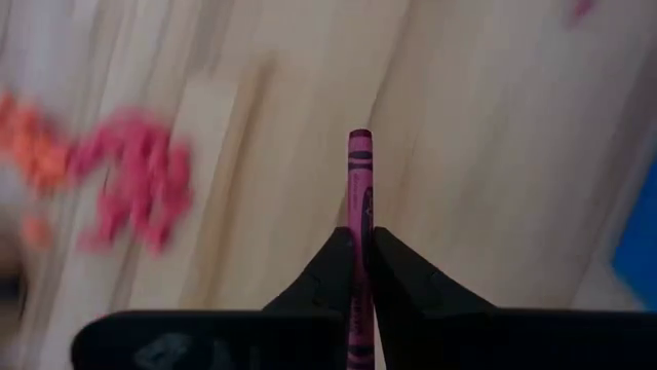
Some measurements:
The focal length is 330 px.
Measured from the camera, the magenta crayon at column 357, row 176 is 10.6 cm away.
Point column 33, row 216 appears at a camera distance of 27.7 cm.
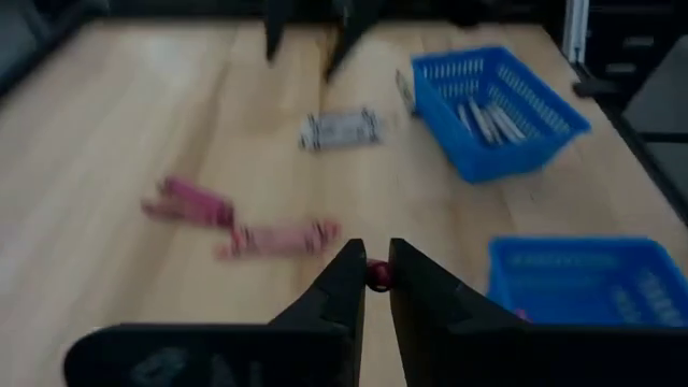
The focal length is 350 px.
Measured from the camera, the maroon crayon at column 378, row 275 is 9.4 cm away.
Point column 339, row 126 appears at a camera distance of 37.9 cm.
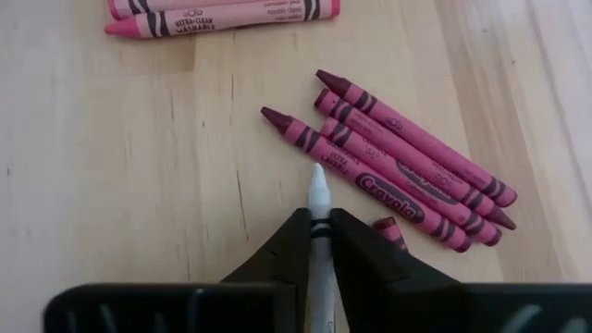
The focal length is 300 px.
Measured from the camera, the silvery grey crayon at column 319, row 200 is 10.3 cm away.
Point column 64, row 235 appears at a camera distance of 9.7 cm.
